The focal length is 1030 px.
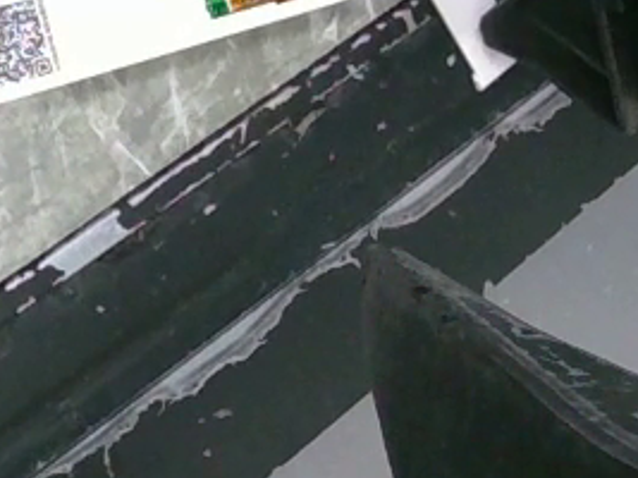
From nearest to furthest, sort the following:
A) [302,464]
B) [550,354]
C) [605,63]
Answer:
[550,354], [605,63], [302,464]

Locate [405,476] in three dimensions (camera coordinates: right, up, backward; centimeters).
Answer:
(1.0, -2.9, -13.5)

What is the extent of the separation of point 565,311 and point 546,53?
121mm

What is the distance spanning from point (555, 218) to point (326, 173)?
0.346ft

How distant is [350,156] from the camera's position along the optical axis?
40.6cm

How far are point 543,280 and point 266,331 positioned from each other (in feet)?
0.41

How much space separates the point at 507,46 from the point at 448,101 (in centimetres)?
3.6

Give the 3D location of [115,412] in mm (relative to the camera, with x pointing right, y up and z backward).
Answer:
(-73, -61, -366)

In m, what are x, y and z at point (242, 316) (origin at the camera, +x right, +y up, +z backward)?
(-0.030, -0.028, -0.388)

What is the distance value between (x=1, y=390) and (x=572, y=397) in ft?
0.94

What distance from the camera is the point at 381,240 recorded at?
40.8cm

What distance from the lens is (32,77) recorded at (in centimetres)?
32.1

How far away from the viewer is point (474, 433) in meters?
0.11

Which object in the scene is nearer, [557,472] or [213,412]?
[557,472]

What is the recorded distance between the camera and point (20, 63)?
319 millimetres

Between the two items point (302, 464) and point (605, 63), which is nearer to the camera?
point (605, 63)

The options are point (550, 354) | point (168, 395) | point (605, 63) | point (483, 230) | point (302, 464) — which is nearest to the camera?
point (550, 354)

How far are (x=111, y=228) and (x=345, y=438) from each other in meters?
0.12

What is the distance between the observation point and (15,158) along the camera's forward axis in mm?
342

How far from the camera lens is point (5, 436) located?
1.148 feet

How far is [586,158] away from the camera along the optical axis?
454 millimetres

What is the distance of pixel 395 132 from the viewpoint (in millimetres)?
415

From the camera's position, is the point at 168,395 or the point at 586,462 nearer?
the point at 586,462
